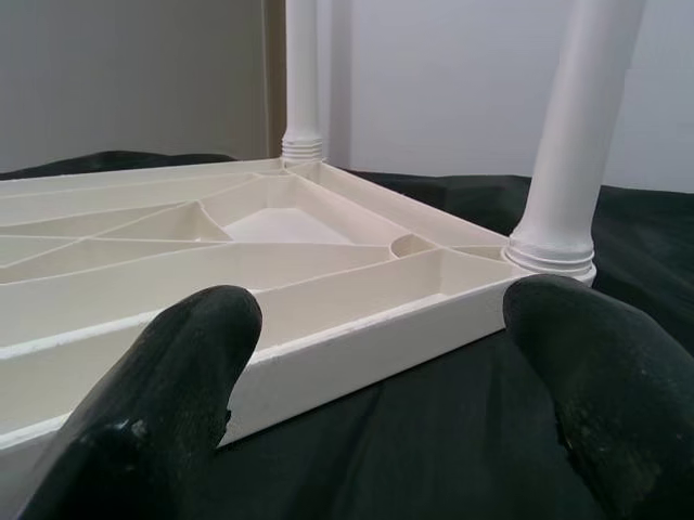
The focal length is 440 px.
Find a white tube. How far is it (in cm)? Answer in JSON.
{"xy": [301, 143], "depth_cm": 50.0}
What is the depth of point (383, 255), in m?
0.28
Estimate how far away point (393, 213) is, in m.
0.37
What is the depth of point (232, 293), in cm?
9.2
